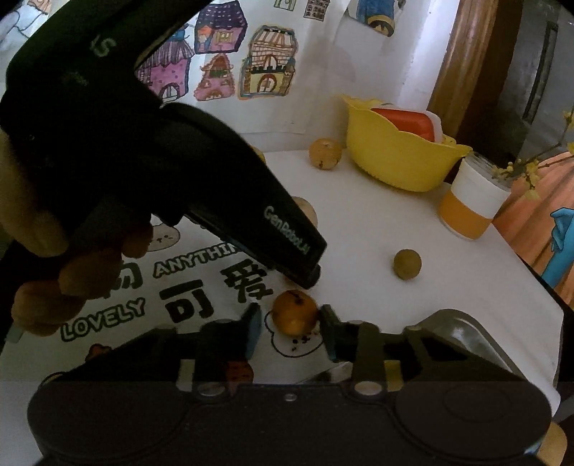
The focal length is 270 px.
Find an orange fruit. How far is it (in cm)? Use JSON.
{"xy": [295, 312], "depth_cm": 14.7}
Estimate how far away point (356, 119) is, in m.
0.34
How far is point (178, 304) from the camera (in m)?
0.16
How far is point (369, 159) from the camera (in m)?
0.35
